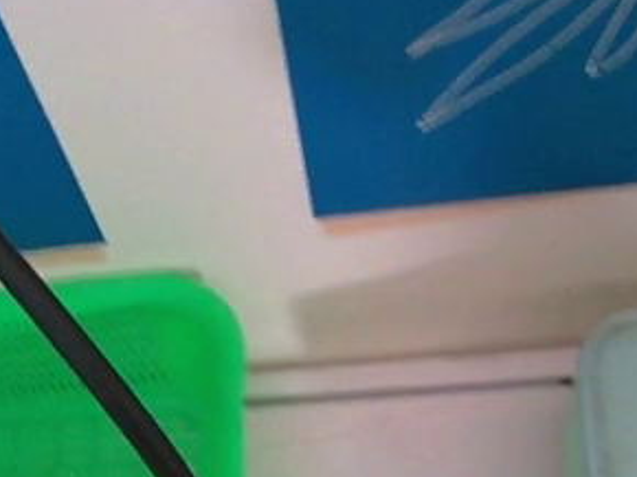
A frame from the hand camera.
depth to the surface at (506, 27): 408 mm
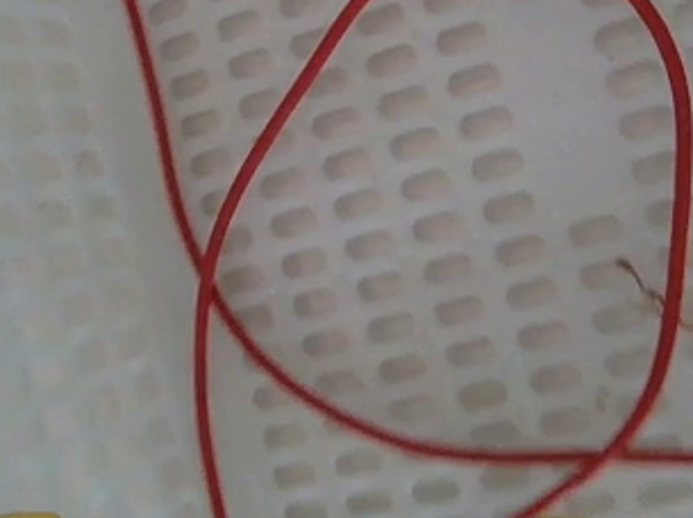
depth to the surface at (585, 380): 193 mm
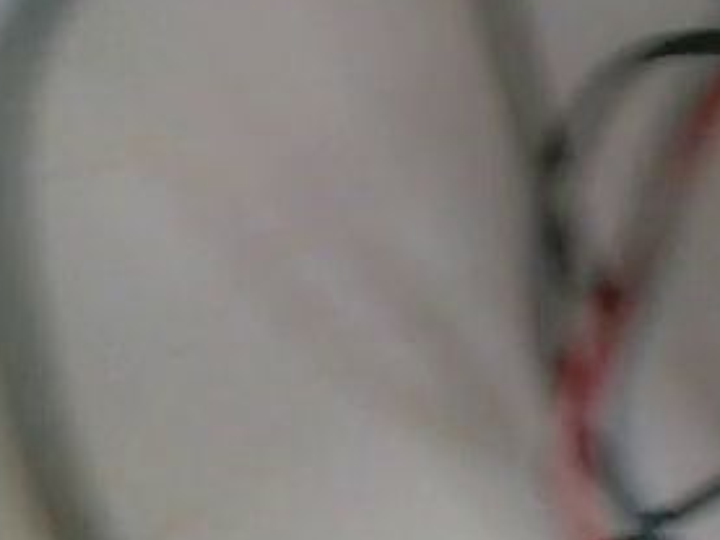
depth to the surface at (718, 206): 182 mm
